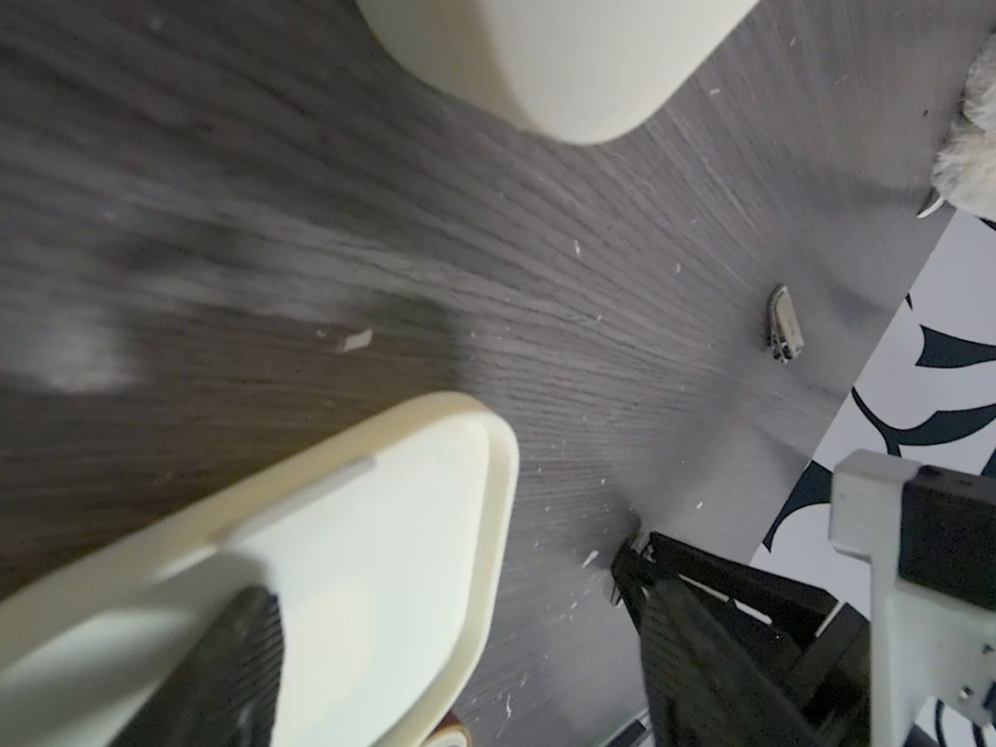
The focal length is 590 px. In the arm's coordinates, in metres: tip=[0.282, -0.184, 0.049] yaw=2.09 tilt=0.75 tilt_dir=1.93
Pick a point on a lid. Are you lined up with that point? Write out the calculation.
Lid: at (367, 529)
Going straight down, the gripper lands at: (361, 523)
Gap right in the image ~ 0.001 m
Gap up in the image ~ -0.003 m
Image right, in the arm's axes = (cos(yaw), sin(yaw)) = (cos(2.09), sin(2.09)) = (-0.496, 0.868)
Image up, in the arm's axes = (-sin(yaw), cos(yaw)) = (-0.868, -0.496)
Move = gap right * image right + gap up * image up = 0.001 * (-0.496, 0.868) + (-0.003) * (-0.868, -0.496) = (0.002, 0.002) m
Target = tip + move = (0.282, -0.184) + (0.002, 0.002) = (0.284, -0.182) m
Distance to move = sqrt(0.002**2 + 0.002**2) = 0.003 m
Lined up (within 0.02 m)? 0.003 < 0.02, so yes
